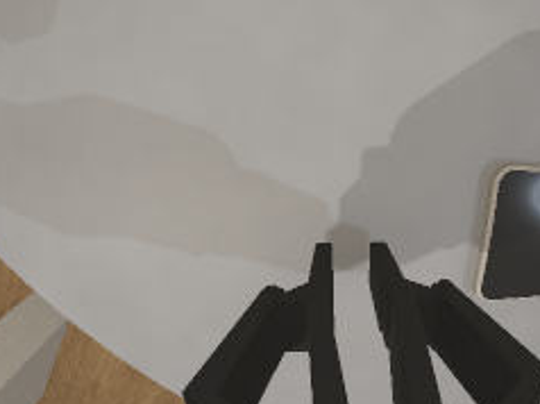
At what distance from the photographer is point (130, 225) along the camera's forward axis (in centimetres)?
18.8

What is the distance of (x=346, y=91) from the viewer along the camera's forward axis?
0.158 meters

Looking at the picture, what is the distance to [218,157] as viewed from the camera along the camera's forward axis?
0.567ft

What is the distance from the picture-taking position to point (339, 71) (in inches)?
6.15

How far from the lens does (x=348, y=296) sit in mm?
184

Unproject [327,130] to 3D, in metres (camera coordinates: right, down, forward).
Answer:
(0.025, -0.031, 0.164)

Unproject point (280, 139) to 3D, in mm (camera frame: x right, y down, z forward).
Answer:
(4, -27, 167)

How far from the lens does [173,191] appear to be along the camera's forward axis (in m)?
0.180

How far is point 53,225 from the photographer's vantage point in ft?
0.640

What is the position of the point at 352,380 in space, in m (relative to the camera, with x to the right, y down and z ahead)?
(0.044, 0.102, 0.199)

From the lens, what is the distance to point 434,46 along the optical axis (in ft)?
0.483

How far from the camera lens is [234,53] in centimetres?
15.9
